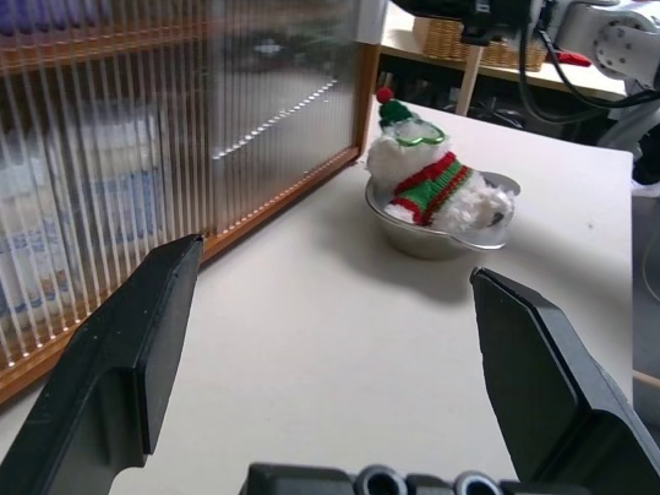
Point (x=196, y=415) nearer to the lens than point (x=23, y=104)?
no
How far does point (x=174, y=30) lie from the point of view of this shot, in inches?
9.4
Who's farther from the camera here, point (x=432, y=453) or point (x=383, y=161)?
point (x=383, y=161)
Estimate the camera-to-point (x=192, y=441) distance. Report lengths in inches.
9.2
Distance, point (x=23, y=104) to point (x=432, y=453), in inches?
9.6
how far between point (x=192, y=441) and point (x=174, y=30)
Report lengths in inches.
8.1
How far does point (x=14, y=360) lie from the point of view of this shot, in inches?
9.1
